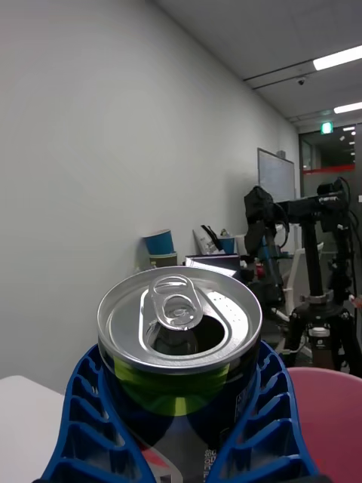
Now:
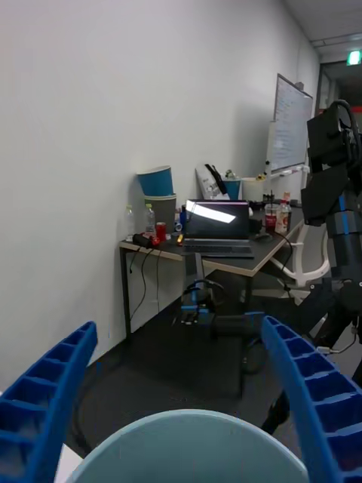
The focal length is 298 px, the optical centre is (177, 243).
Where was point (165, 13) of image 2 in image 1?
[160, 113]
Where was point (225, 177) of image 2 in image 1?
[220, 236]
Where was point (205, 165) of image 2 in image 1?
[201, 226]
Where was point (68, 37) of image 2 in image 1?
[88, 139]
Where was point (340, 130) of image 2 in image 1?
[259, 200]
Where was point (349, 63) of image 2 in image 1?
[323, 132]
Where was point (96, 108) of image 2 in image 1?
[108, 187]
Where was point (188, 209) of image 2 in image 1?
[187, 265]
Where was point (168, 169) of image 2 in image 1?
[168, 231]
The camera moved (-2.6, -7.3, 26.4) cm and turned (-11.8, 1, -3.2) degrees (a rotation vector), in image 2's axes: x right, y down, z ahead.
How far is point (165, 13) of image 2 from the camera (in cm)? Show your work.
In image 1: (160, 113)
Lens distortion: too large to triangulate
Depth by eye ≈ 172.4 cm
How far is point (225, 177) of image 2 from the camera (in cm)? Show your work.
In image 1: (220, 236)
Lens distortion: small
With the camera's turn undone = (220, 236) rotated by (11.8, -1, 3.2) degrees = (218, 176)
Disparity in x = 218 - 225 = -7 px, too small to triangulate
Depth by eye ≈ 255.3 cm
